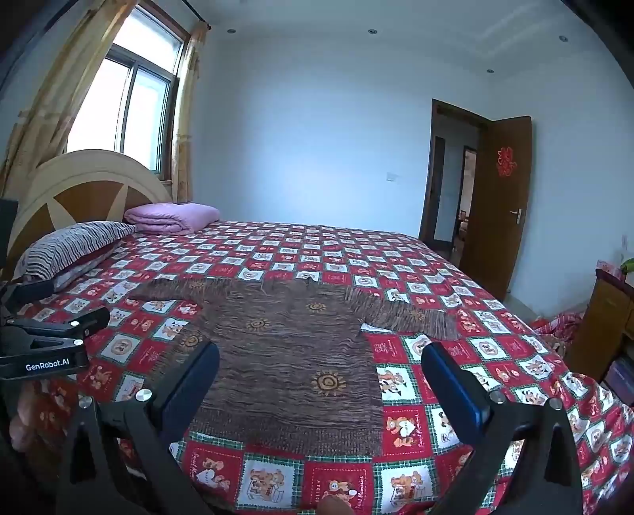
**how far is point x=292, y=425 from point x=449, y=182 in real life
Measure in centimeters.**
distance from point x=449, y=182 to point x=292, y=425 is roughly 468.3 cm

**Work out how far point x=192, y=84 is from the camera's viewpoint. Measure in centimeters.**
Point x=192, y=84 sits 143.4 cm from the camera.

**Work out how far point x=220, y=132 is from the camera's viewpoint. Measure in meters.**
The camera is separated from point x=220, y=132 by 2.108 m.

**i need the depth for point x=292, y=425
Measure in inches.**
In this image, the depth of point x=292, y=425 is roughly 11.7 in.

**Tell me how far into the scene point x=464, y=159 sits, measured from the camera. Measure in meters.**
From the lens, point x=464, y=159 is about 3.645 m away.

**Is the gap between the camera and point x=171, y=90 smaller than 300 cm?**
yes

